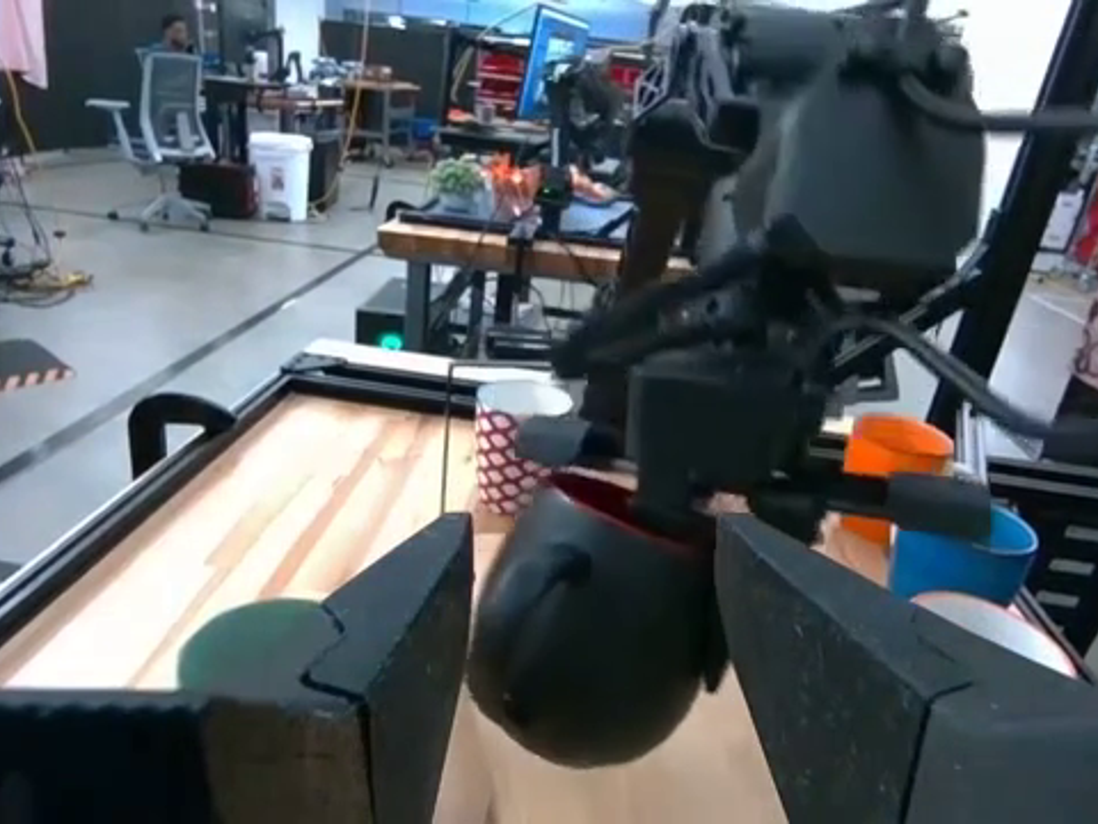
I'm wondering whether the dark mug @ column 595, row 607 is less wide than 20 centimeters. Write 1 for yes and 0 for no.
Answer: 1
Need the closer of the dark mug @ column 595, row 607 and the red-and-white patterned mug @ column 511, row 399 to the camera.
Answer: the dark mug
